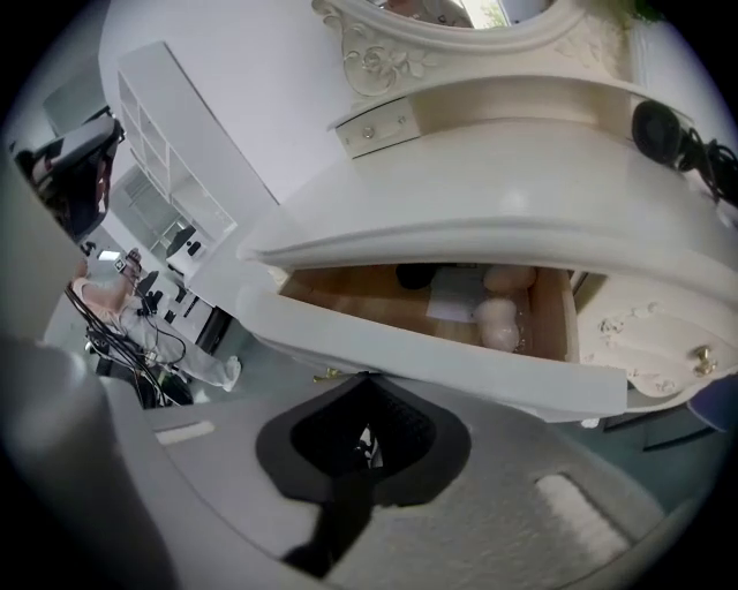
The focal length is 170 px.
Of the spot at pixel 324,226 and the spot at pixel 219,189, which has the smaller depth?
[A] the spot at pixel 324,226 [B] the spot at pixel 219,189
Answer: A
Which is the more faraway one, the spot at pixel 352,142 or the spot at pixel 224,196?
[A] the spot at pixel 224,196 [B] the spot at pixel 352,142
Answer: A
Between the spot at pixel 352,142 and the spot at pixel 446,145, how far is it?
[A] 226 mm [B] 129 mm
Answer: A
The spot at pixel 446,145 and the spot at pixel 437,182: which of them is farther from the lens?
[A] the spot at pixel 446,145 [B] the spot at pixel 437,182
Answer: A
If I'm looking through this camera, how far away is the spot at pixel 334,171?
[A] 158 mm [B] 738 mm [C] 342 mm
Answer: C
